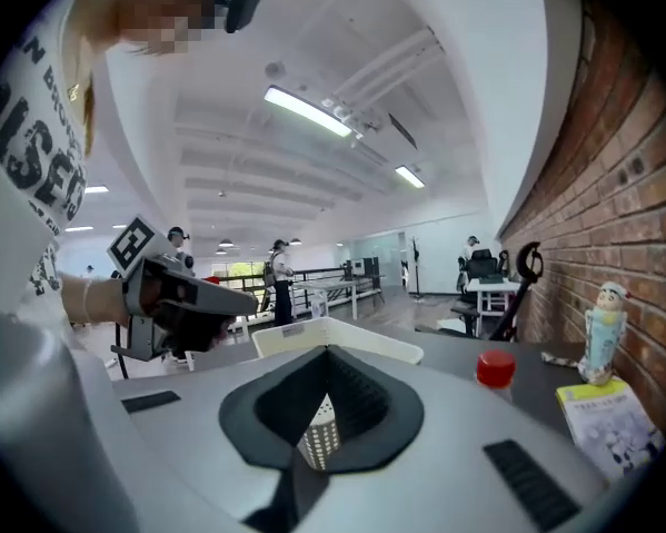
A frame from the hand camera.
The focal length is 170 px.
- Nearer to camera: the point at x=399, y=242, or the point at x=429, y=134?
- the point at x=429, y=134
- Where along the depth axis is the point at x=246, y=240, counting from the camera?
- about 5.98 metres
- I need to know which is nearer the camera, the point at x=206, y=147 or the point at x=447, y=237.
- the point at x=206, y=147
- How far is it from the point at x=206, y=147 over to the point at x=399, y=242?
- about 5.74 metres
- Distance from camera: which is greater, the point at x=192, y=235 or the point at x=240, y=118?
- the point at x=192, y=235
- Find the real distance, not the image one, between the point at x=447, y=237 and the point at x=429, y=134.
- about 2.75 metres
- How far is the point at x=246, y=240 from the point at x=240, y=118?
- about 4.70 metres
